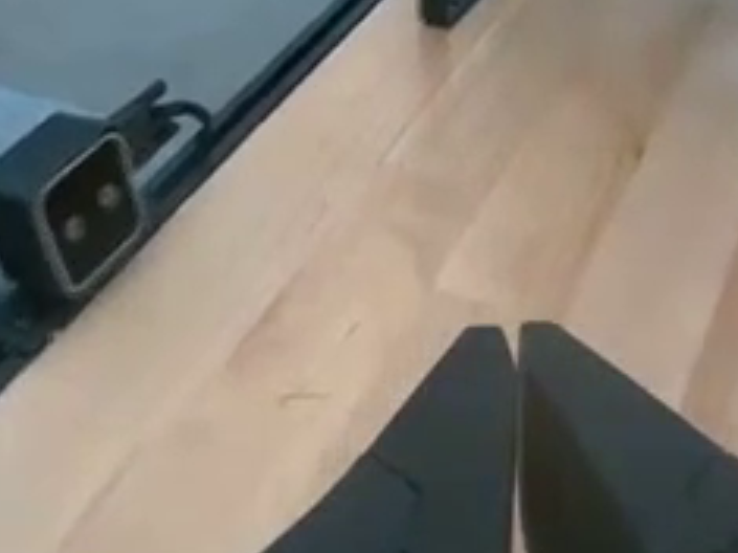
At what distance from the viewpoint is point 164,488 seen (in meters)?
0.307

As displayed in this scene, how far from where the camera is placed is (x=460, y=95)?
17.33 inches

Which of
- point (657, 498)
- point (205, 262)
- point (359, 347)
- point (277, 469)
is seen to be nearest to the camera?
point (657, 498)

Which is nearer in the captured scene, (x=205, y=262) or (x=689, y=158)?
(x=205, y=262)

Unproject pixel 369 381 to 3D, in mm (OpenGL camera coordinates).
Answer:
(0, -33, -332)

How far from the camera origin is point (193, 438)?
1.048 feet

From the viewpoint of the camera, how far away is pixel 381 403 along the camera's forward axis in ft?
1.068

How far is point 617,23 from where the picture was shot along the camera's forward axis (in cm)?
47.9

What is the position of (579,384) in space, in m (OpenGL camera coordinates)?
(0.018, -0.009, -0.088)

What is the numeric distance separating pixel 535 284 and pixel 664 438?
0.284 metres

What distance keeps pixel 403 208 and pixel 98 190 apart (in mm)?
112

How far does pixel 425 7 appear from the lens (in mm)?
476

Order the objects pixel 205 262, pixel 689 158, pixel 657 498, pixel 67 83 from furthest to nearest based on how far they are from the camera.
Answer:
pixel 67 83 > pixel 689 158 > pixel 205 262 > pixel 657 498

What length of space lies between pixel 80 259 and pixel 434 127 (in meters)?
0.158

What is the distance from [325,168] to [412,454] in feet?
1.114

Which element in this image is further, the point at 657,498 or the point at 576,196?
the point at 576,196

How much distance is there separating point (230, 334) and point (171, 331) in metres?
0.020

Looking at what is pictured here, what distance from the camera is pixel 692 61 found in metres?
0.455

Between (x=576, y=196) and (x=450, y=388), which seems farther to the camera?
(x=576, y=196)

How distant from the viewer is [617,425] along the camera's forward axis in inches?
3.16

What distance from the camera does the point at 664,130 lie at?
0.419 metres

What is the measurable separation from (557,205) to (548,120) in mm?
54

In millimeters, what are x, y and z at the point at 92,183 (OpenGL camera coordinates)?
(-91, 31, -342)
